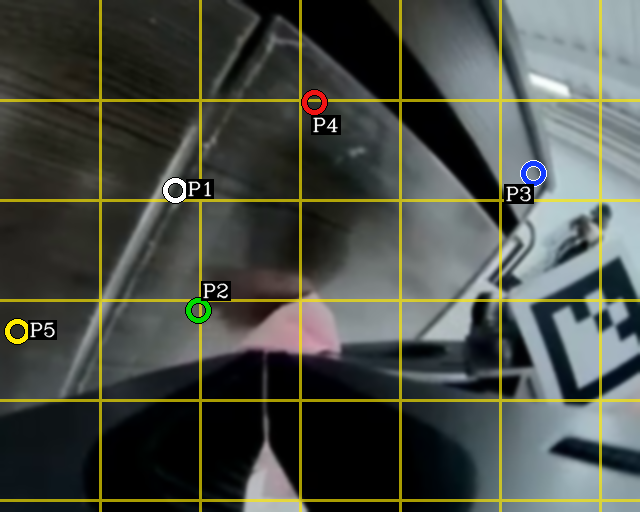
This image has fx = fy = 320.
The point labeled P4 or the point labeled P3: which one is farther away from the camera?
The point labeled P3
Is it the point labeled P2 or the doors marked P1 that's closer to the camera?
The doors marked P1
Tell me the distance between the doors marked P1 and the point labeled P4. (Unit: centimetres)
6.7 centimeters
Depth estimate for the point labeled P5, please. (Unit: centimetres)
11.2 centimeters
